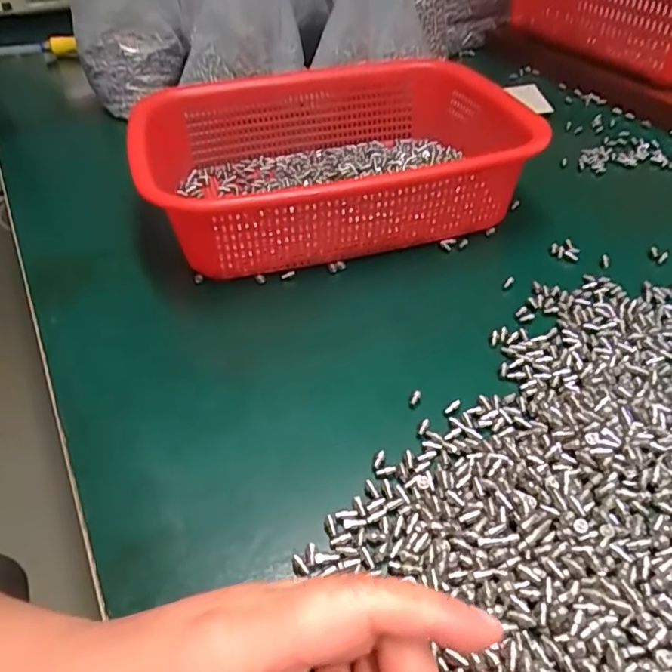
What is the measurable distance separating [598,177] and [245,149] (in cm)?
31.7

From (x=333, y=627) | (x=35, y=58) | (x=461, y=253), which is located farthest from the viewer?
(x=35, y=58)

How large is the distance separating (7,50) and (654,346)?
3.100 ft

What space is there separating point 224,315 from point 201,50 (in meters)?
0.351

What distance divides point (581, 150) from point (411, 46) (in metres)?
0.188

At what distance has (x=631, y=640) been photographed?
21.2cm

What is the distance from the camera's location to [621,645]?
209mm

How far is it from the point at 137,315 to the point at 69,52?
66.4 centimetres

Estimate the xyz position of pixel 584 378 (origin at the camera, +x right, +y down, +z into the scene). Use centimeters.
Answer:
(13.7, 2.4, 30.6)

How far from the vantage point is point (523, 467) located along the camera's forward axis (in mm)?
259

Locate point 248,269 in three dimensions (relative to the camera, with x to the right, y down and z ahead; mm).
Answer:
(-61, -46, 385)

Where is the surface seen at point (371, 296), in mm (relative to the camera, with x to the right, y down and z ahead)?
(26, -28, 397)

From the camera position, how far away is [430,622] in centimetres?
16.5

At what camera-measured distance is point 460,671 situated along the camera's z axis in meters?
0.203

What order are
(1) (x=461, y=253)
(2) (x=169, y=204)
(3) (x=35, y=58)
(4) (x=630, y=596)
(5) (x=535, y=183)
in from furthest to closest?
(3) (x=35, y=58) > (5) (x=535, y=183) > (1) (x=461, y=253) > (2) (x=169, y=204) > (4) (x=630, y=596)

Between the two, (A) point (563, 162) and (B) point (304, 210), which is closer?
(B) point (304, 210)

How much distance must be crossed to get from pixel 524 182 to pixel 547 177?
3.0 cm

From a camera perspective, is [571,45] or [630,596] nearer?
[630,596]

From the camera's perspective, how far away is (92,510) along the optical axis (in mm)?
265

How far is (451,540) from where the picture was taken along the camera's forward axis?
0.778ft

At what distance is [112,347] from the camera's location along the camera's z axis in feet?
1.157

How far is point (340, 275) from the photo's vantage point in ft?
1.317

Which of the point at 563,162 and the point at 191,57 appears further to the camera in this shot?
the point at 191,57
